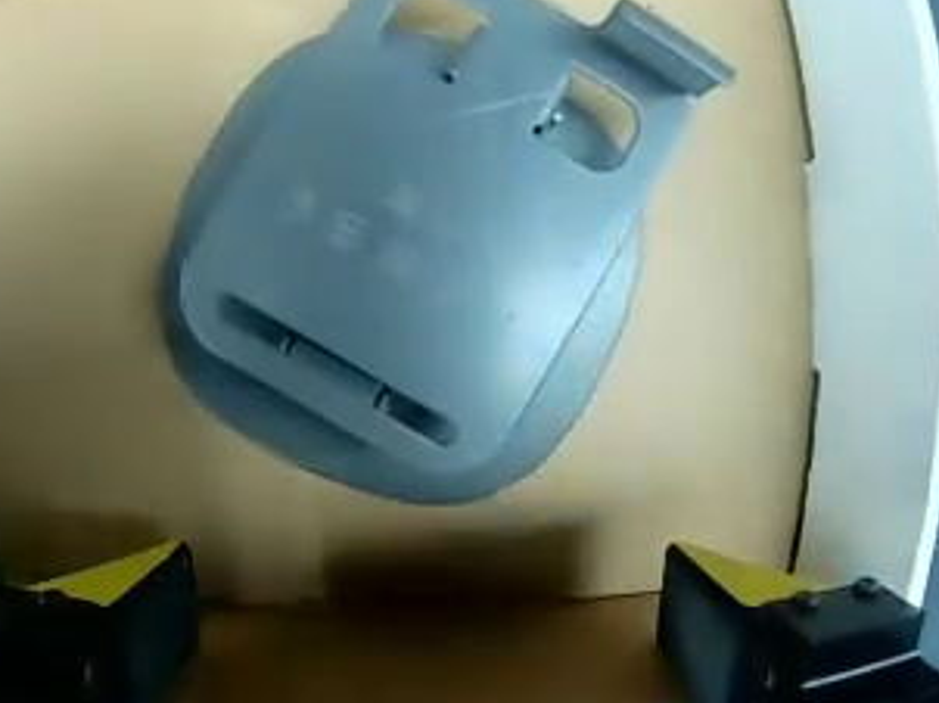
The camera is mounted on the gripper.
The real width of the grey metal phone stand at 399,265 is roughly 3.3 inches.
